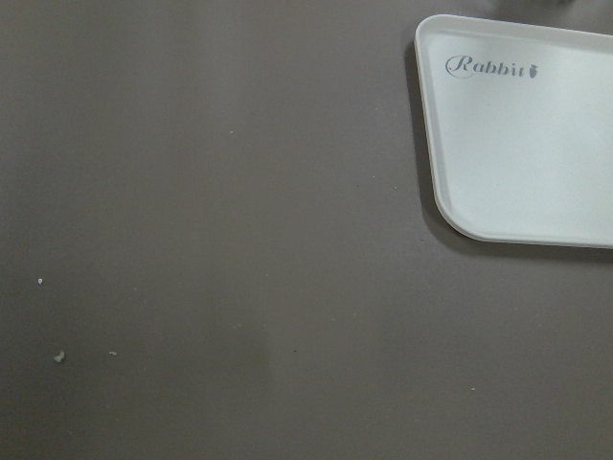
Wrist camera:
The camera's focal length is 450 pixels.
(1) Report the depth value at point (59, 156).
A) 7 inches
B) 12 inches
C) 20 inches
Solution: B)
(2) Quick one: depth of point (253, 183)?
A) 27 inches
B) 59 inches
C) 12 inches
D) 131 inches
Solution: C)
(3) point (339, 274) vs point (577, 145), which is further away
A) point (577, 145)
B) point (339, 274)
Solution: A)
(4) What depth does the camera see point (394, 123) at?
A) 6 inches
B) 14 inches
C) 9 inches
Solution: B)
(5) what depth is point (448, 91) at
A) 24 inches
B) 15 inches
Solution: B)
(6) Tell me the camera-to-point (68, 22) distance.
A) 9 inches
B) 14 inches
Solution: B)
